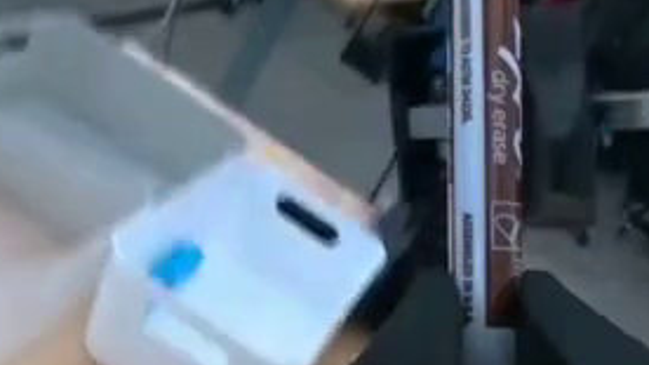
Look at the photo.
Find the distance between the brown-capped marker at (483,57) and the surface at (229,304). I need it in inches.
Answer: In the real scene, the brown-capped marker at (483,57) and the surface at (229,304) are separated by 19.1 inches, point to point.
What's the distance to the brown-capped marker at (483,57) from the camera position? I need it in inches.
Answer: The distance between the lens and the brown-capped marker at (483,57) is 4.0 inches.
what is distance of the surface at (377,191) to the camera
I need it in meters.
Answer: Relative to the camera, the surface at (377,191) sits at a depth of 2.715 meters.
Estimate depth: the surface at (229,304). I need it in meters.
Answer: Relative to the camera, the surface at (229,304) sits at a depth of 0.568 meters.
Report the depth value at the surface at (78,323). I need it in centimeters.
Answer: The surface at (78,323) sits 49.8 centimeters from the camera.
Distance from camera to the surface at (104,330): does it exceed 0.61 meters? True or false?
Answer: false
